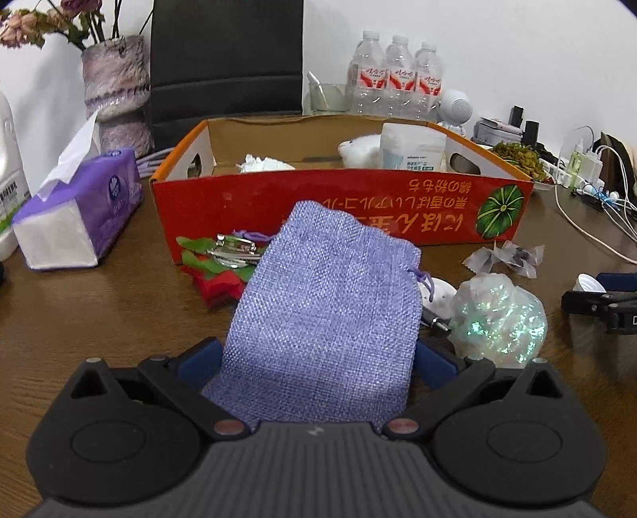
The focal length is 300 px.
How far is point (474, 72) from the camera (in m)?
0.521
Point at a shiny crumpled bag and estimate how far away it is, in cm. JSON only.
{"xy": [497, 318], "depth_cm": 12.2}
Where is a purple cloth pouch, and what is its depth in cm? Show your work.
Location: (330, 314)
Endpoints: (241, 296), (412, 367)
Size in pixels = √((412 − 241)² + (367 − 296)²) = 185 px
Physical size ≈ 8.9 cm
Distance from the camera = focal length × physical size / size in pixels = 300 × 8.9 / 185 = 14.4 cm
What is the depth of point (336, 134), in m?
0.388
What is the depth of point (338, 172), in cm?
18.9
